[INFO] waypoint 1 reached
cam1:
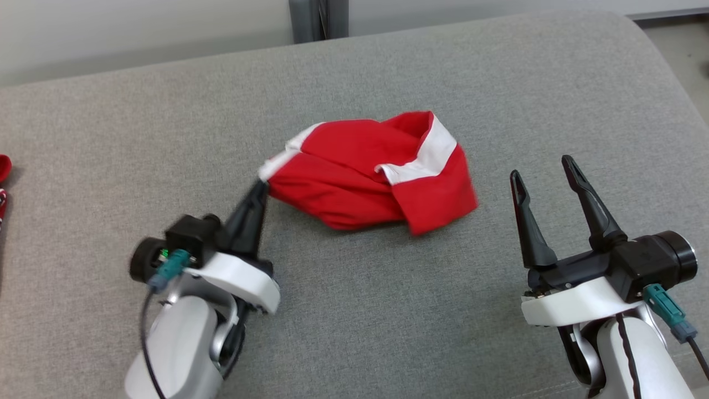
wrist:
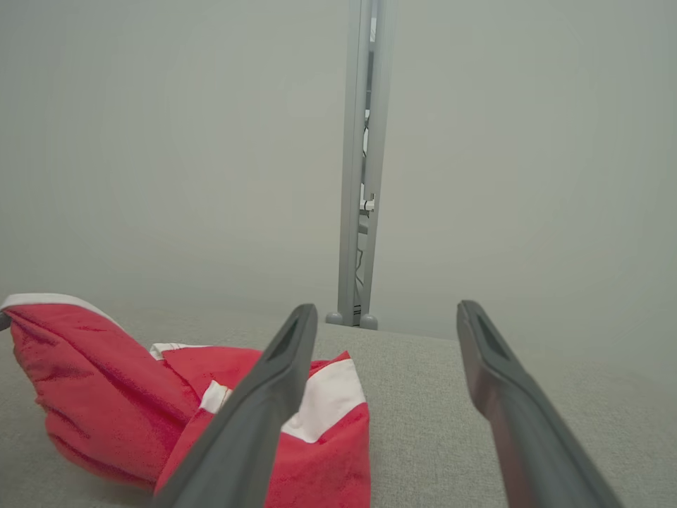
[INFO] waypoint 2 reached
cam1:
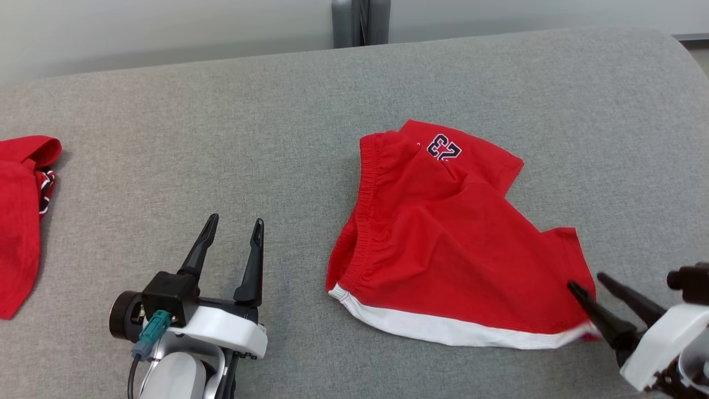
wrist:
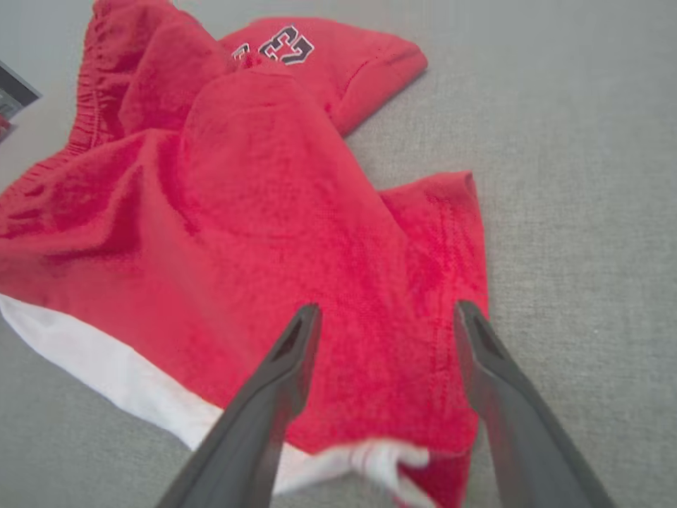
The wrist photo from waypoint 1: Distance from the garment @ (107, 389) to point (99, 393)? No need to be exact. 4 mm
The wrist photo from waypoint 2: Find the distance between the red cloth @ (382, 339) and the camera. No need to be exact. 127 mm
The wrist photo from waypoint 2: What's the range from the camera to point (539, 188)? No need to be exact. 133 mm
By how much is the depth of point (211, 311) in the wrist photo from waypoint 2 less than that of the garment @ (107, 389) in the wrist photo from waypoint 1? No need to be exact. 51 mm
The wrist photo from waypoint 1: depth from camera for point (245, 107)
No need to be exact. 665 mm
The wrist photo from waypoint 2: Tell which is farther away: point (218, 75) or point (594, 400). Point (218, 75)
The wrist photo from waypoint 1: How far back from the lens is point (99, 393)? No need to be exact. 205 mm
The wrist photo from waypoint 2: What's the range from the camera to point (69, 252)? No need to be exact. 192 mm
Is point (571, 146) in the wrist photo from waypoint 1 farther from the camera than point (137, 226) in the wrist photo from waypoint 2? Yes
